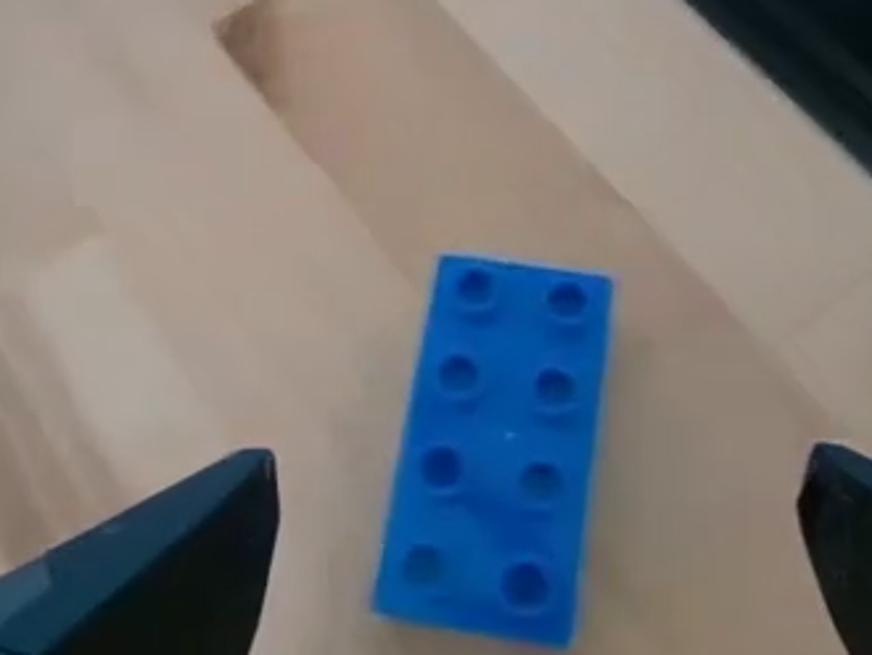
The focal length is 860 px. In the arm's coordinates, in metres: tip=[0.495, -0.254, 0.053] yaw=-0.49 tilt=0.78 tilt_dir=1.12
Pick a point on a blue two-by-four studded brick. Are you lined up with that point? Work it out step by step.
Blue two-by-four studded brick: at (482, 563)
Spot straight below the gripper: (534, 546)
Offset right in the picture ~ -0.008 m
Offset up in the picture ~ -0.002 m
Picture right, in the arm's axes = (cos(yaw), sin(yaw)) = (cos(-0.49), sin(-0.49)) = (0.882, -0.471)
Picture up, in the arm's axes = (-sin(yaw), cos(yaw)) = (0.471, 0.882)
Move = offset right * picture right + offset up * picture up = -0.008 * (0.882, -0.471) + (-0.002) * (0.471, 0.882) = (-0.008, 0.002) m
Target = tip + move = (0.495, -0.254) + (-0.008, 0.002) = (0.487, -0.252) m
Length of the move = sqrt((-0.008)**2 + 0.002**2) = 0.008 m
Lined up (within 0.02 m)? 0.008 < 0.02, so yes
